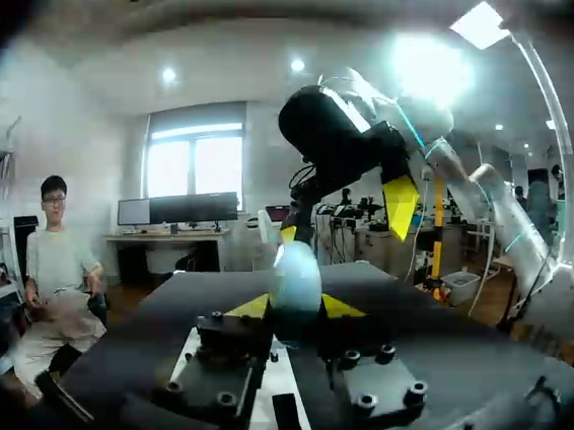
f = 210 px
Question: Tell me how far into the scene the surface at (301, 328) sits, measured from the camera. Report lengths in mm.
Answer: About 91mm

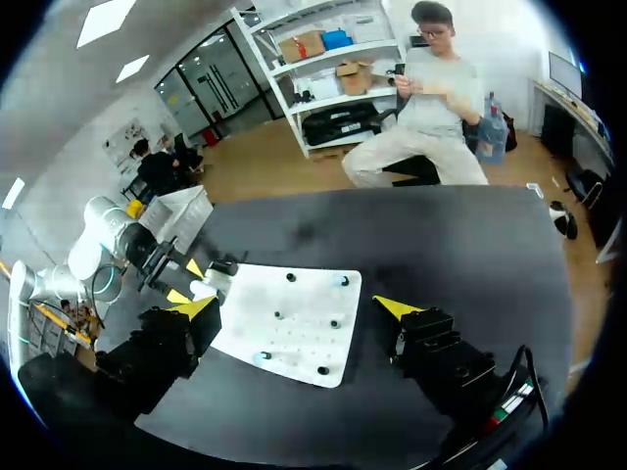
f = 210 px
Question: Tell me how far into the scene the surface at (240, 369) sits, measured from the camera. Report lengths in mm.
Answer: About 238mm

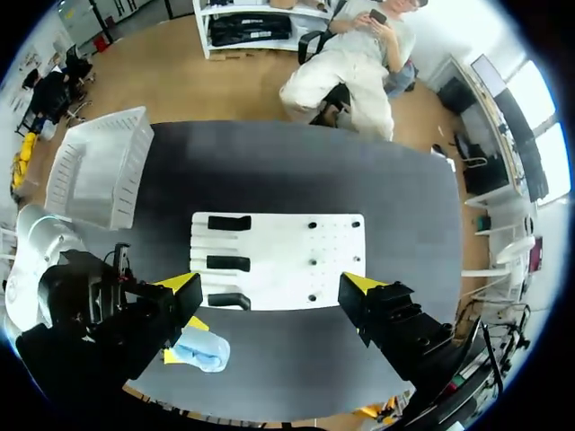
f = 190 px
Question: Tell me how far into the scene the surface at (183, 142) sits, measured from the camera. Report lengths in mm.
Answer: About 335mm

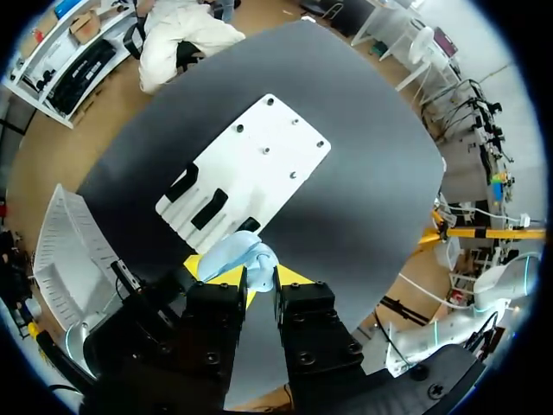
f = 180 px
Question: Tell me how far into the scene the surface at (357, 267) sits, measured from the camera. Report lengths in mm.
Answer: About 316mm

